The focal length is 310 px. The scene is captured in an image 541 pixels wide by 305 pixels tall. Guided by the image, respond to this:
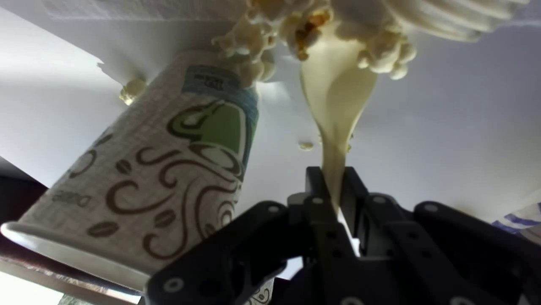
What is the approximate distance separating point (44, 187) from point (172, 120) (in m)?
1.49

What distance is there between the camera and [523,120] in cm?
14.8

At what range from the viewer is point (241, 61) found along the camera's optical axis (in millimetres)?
157

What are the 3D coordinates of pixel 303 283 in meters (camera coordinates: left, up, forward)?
(-0.009, -0.036, 0.086)

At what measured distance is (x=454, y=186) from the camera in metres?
0.20

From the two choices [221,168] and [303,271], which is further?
[221,168]

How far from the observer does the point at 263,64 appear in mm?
159

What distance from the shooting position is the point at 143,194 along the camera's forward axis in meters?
0.11

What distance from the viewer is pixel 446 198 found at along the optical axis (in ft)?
0.71

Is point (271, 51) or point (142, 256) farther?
point (271, 51)

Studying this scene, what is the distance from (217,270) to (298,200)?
0.214 ft

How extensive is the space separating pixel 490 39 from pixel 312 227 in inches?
4.03

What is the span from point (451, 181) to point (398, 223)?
120 mm

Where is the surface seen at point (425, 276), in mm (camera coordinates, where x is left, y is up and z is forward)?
(-38, -31, 78)

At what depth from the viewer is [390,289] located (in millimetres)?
84

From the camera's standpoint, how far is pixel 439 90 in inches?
5.81

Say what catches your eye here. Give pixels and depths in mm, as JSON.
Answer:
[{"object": "pale spoon", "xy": [338, 91], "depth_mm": 145}, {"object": "patterned paper cup", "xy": [148, 178], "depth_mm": 115}]

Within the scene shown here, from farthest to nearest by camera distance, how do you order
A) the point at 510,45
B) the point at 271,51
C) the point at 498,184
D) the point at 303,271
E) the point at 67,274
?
1. the point at 67,274
2. the point at 498,184
3. the point at 271,51
4. the point at 510,45
5. the point at 303,271
